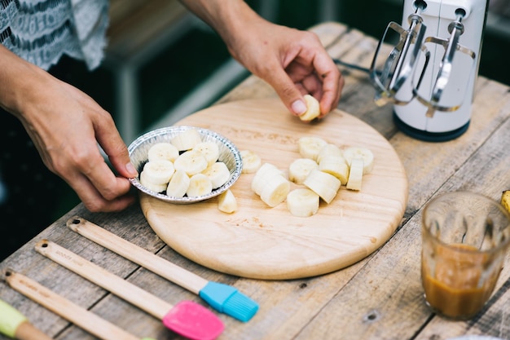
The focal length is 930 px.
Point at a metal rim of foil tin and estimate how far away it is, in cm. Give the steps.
Position in the image: (166, 136)
Opposite edges: (129, 156), (242, 163)
Apparent span = sqrt((242 - 129)**2 + (163 - 156)**2) = 113 px
True span ~ 13.1 cm
Distance = focal length * true span / apparent span = 930 * 13.1 / 113 = 107.8 cm
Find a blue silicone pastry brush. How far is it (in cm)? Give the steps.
Position in the image: (171, 271)
Opposite edges: (68, 219), (254, 314)
Apparent span = sqrt((254 - 68)**2 + (314 - 219)**2) = 209 px
True span ~ 21.2 cm
Distance = focal length * true span / apparent span = 930 * 21.2 / 209 = 94.3 cm
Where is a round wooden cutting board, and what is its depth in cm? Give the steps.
Position in the image: (277, 227)
Opposite edges: (147, 218), (406, 183)
Apparent span = sqrt((406 - 147)**2 + (218 - 183)**2) = 261 px
True span ~ 28.4 cm
Distance = focal length * true span / apparent span = 930 * 28.4 / 261 = 101.2 cm
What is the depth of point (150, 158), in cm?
106.1
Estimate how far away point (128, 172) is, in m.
1.020
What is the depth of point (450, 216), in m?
0.941
